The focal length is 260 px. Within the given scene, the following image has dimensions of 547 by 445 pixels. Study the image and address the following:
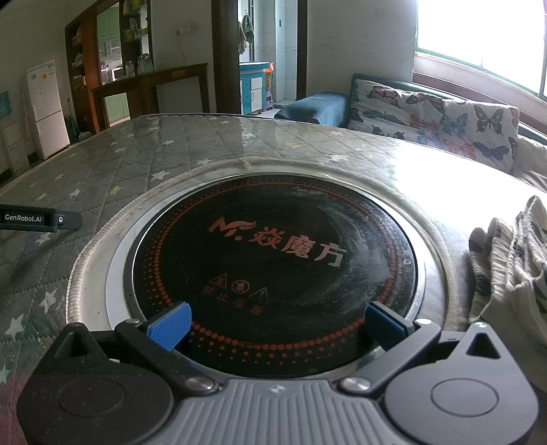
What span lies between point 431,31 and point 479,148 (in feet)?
4.541

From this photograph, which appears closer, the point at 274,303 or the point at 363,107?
the point at 274,303

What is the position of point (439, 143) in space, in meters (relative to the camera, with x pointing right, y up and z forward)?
(1.007, 0.498, 1.358)

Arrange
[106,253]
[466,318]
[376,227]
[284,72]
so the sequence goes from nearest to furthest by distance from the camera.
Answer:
[466,318], [106,253], [376,227], [284,72]

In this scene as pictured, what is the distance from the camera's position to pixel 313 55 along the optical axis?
1.719m

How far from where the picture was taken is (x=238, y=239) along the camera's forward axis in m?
0.218

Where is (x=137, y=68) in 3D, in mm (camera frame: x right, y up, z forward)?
(-1279, 1465, 1969)

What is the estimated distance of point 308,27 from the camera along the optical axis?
160.4 cm

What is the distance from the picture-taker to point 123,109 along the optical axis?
3560 mm

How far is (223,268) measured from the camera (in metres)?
0.191

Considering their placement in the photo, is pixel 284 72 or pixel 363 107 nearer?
pixel 363 107

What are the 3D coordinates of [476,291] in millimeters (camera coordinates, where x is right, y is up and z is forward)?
(155, -50, 155)

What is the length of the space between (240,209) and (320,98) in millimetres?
1388

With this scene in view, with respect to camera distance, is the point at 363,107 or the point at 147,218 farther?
the point at 363,107

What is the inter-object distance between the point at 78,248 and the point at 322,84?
1.996 metres

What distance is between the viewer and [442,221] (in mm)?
246

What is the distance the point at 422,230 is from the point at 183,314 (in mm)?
221

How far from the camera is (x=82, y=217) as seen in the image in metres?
0.242

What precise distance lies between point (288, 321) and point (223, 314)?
0.041m

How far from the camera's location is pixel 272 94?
3.706 m

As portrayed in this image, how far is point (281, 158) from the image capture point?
347 millimetres

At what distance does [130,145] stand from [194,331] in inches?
16.07

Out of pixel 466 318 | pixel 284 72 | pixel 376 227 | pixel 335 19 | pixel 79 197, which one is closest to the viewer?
pixel 466 318
